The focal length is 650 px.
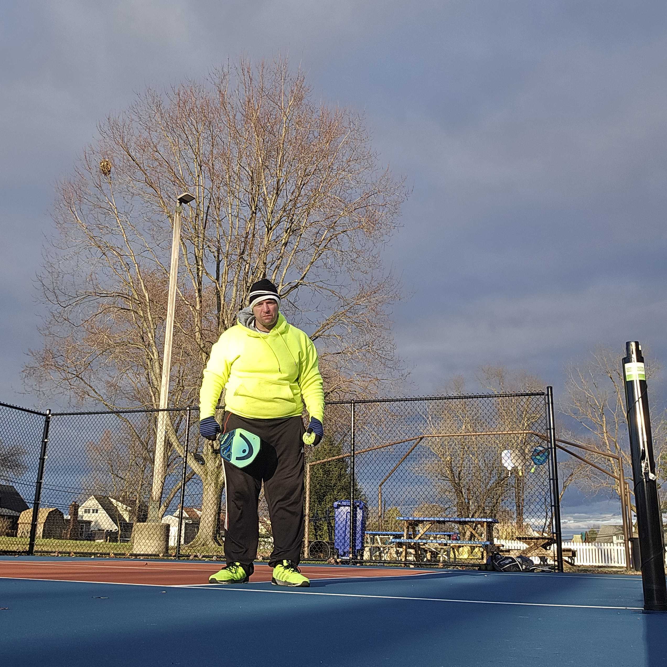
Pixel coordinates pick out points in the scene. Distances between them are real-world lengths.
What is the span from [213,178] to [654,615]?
45.1 ft

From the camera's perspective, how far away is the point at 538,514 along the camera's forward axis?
28.0ft

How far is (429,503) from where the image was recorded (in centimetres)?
1104

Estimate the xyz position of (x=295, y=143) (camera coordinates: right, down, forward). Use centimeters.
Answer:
(-87, -437, 1484)

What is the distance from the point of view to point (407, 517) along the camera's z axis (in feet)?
34.0

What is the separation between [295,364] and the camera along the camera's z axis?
3.87 m

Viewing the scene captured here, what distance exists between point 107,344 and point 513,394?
10888 mm

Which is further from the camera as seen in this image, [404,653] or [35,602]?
[35,602]

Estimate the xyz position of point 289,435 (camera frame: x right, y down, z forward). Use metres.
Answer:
(-0.25, 0.59, 3.75)

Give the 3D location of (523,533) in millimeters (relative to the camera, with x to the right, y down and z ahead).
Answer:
(3051, 3211, 10375)

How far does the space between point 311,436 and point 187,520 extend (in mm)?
12030

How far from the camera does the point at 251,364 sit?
377 cm

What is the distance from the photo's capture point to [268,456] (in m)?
3.73

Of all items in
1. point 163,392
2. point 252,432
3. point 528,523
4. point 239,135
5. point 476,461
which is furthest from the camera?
point 476,461

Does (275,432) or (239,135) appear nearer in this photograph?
(275,432)

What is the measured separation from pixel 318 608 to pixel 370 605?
0.30 metres

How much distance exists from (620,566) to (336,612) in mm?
24106

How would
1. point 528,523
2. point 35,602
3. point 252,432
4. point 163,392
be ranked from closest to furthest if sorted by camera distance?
point 35,602 → point 252,432 → point 528,523 → point 163,392

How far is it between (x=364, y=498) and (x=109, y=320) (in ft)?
29.4

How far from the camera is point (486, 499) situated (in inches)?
589

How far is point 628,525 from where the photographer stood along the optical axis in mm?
11367

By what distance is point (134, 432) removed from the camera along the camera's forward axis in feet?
48.6

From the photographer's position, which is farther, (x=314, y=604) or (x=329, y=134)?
(x=329, y=134)
